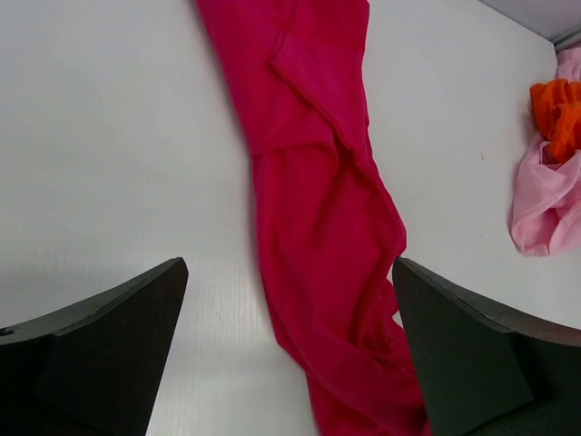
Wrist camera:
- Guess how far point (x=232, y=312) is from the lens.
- 11.3 inches
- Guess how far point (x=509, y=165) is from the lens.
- 20.8 inches
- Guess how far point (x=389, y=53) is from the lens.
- 17.6 inches
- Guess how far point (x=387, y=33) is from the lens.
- 17.8 inches
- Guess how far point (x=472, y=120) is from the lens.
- 19.9 inches
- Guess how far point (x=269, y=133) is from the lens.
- 12.1 inches
